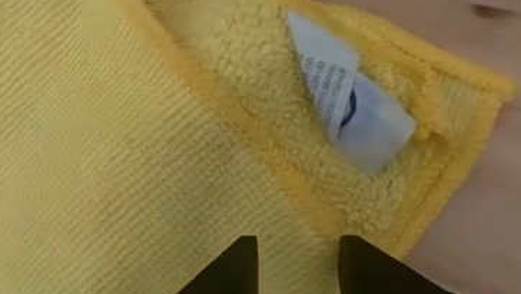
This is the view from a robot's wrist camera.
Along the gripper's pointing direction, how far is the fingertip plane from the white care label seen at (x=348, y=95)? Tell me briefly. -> Estimated 0.6in.
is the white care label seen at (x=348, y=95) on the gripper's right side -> Yes.
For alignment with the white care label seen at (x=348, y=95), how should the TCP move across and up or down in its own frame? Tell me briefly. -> Go 0.4in to the right and 1.4in up.
